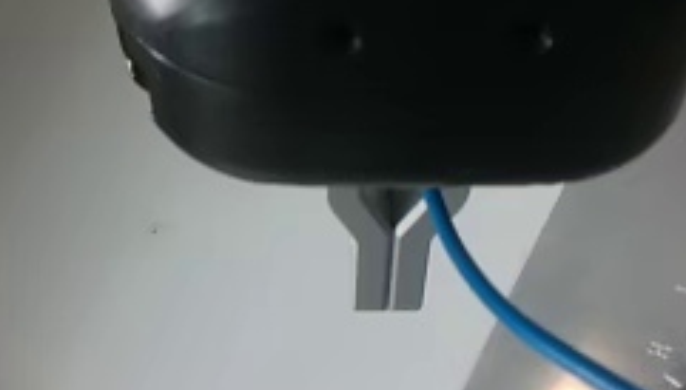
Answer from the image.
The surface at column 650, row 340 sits 25 centimetres from the camera.
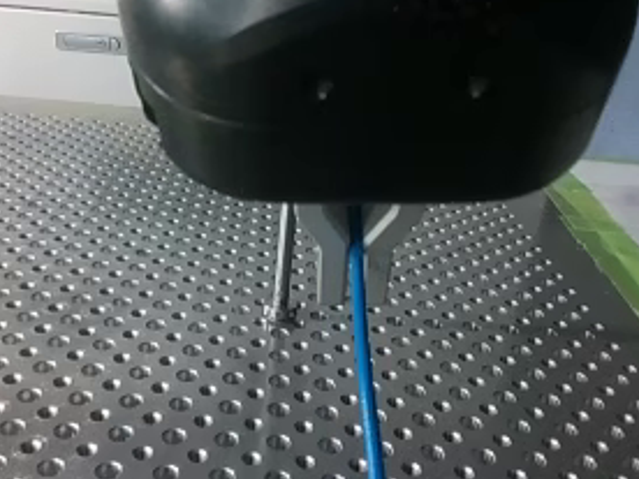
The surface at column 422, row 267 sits 43 centimetres from the camera.
